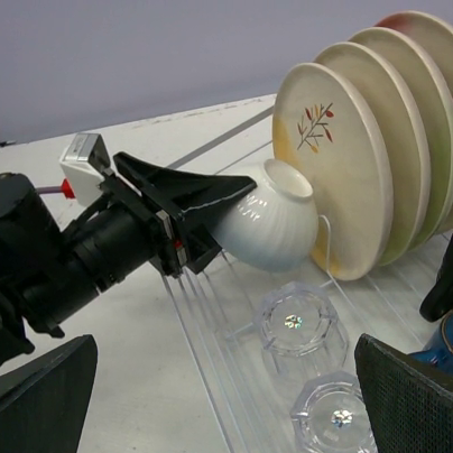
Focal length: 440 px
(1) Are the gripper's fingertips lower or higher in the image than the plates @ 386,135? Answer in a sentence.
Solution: The gripper's fingertips are lower in the image.
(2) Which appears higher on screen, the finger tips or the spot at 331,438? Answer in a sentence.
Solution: The finger tips are higher in the photo.
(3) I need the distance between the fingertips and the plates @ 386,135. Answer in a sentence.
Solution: The plates @ 386,135 are located 0.27 m from the end effector's fingertips.
